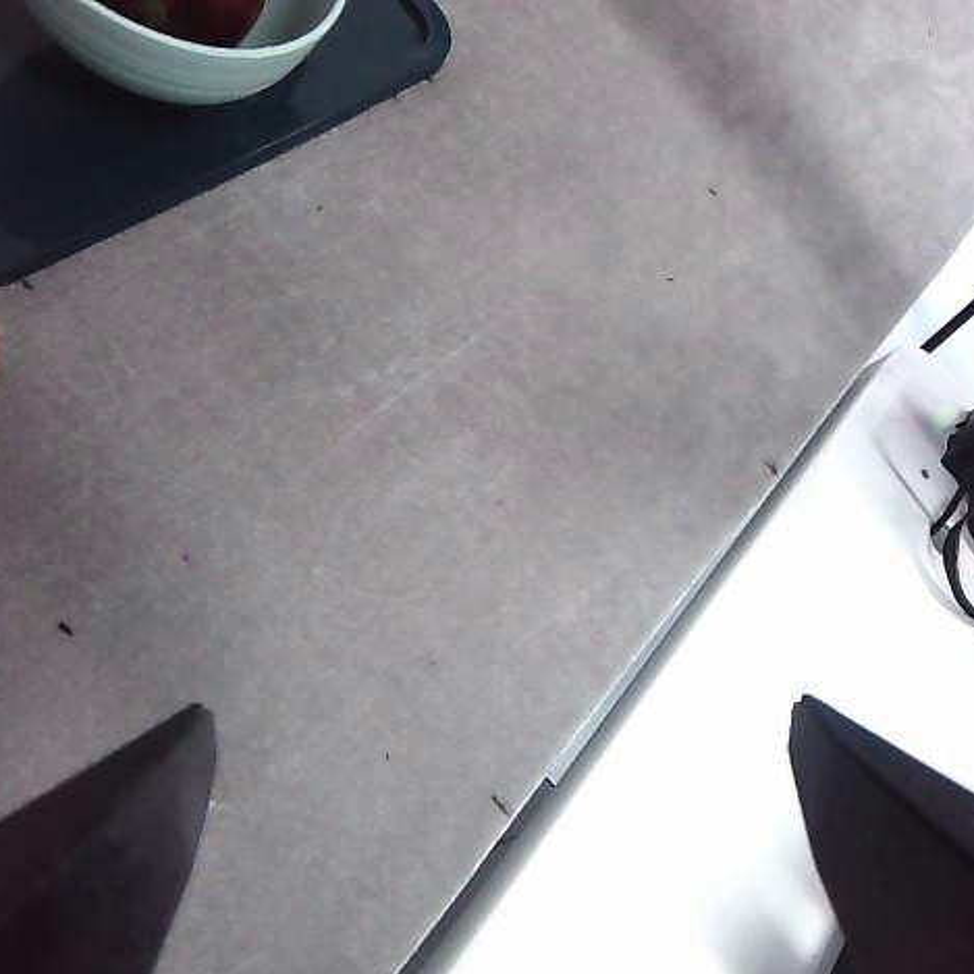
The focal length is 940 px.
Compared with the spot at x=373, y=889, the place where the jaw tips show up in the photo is higher.
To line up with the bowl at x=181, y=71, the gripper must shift left.
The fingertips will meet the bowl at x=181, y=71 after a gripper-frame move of 11.2 cm to the left, 9.5 cm up and 25.2 cm forward.
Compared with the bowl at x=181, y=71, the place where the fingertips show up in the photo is lower.
